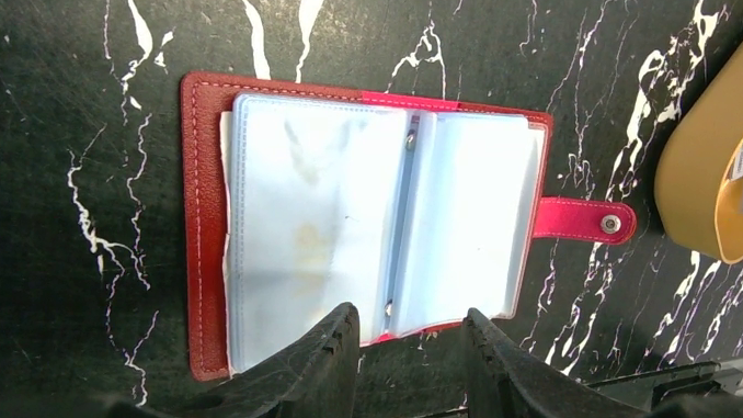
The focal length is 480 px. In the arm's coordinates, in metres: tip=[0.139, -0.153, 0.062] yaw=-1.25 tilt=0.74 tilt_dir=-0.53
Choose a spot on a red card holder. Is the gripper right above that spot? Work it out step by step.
Red card holder: at (573, 219)
Going straight down, the gripper lands at: (348, 269)
Error right in the picture: about 0.128 m
Error up in the picture: about -0.006 m (as if seen from straight overhead; perspective puts the point's pixel above the landing spot)
Picture right, in the arm's axes = (cos(yaw), sin(yaw)) = (cos(-1.25), sin(-1.25)) = (0.315, -0.949)
Picture up, in the arm's axes = (-sin(yaw), cos(yaw)) = (0.949, 0.315)
Move = error right * picture right + error up * picture up = 0.128 * (0.315, -0.949) + (-0.006) * (0.949, 0.315) = (0.035, -0.123) m
Target = tip + move = (0.139, -0.153) + (0.035, -0.123) = (0.174, -0.276) m
Distance to move = sqrt(0.035^2 + (-0.123)^2) = 0.128 m
Lined up (within 0.02 m)? 0.128 >= 0.02, so no
